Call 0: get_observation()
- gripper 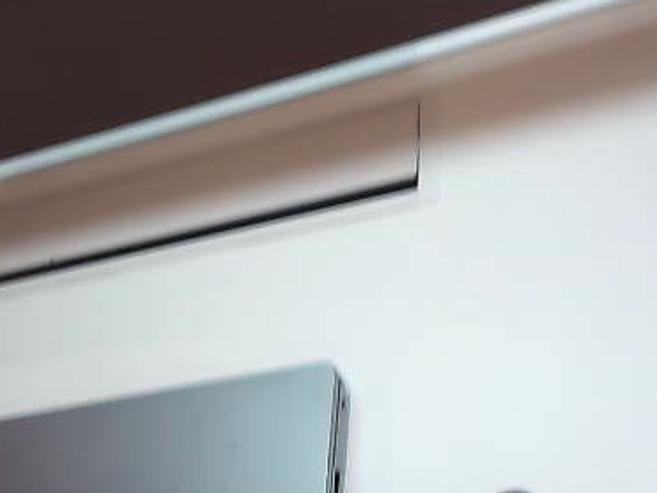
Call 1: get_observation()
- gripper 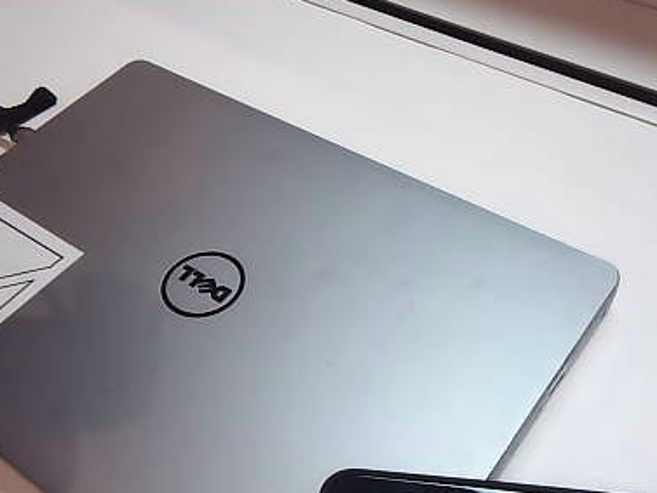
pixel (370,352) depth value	34 cm
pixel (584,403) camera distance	34 cm
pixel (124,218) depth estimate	41 cm
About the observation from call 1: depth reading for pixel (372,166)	42 cm
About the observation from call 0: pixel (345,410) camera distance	40 cm
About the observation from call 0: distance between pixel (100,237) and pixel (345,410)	29 cm
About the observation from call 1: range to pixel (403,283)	37 cm
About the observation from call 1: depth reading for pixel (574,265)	37 cm
